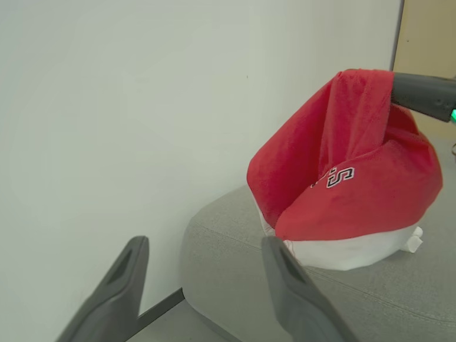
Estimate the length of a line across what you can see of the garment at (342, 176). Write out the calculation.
Physical size ≈ 14.8 cm
Opposite edges: (303, 105), (386, 256)
Size in pixels = √((386 − 303)² + (256 − 105)²) = 172 px
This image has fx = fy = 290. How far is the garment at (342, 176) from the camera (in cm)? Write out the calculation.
Distance from the camera = focal length × physical size / size in pixels = 290 × 14.8 / 172 = 25.0 cm
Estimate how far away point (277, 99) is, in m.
0.921
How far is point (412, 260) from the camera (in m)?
0.408
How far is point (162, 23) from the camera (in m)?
0.569
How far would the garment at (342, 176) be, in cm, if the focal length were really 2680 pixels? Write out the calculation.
Distance from the camera = focal length × physical size / size in pixels = 2680 × 14.8 / 172 = 230.6 cm
